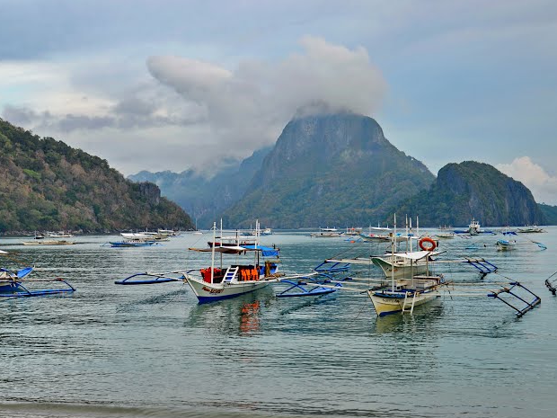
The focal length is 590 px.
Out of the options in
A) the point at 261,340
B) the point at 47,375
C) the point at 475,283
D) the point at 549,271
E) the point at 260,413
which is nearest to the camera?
the point at 260,413

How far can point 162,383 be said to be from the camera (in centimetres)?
1949

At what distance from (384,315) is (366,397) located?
16014mm

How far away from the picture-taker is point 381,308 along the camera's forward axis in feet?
109

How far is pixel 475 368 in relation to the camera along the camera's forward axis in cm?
2194

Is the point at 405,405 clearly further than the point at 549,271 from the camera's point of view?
No

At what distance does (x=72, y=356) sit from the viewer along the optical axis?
23.8 m

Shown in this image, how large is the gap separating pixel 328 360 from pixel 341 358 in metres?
0.66

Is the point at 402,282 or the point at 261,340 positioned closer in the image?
the point at 261,340

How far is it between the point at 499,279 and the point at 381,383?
4221cm

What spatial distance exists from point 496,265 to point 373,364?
59070 millimetres

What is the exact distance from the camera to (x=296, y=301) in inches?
1619

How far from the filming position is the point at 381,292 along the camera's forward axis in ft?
109

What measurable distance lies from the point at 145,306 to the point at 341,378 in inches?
857

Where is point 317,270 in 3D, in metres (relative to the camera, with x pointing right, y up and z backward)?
(4.02, -6.38, -61.52)

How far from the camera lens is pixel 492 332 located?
29617 mm

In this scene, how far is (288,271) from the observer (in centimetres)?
6686

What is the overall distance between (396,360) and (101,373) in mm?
11064

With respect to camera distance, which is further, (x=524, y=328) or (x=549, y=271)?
(x=549, y=271)

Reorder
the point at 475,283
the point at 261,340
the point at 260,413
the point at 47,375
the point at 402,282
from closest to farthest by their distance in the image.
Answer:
the point at 260,413
the point at 47,375
the point at 261,340
the point at 402,282
the point at 475,283

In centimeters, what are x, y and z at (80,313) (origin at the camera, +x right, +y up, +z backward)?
(-1214, -640, -3564)

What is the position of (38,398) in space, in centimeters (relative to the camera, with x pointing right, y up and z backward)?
(-726, -573, -1750)

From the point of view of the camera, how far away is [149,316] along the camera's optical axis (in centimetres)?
3459
